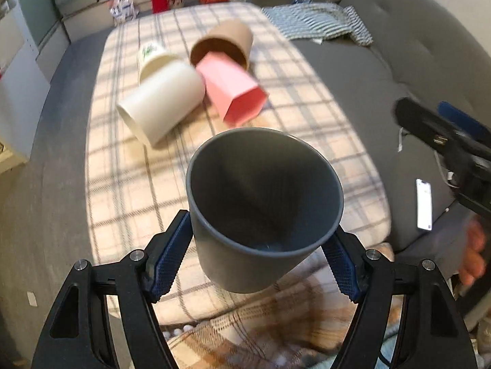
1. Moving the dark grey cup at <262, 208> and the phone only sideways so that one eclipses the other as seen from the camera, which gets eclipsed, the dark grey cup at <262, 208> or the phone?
The phone.
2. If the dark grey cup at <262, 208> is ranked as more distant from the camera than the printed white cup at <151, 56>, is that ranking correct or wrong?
Wrong.
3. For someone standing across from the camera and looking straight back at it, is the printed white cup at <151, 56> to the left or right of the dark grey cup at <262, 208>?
Right.
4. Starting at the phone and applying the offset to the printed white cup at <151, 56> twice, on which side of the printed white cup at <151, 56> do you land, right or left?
Left.
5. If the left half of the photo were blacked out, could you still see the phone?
Yes.
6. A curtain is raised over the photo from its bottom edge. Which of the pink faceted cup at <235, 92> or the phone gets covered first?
The phone.
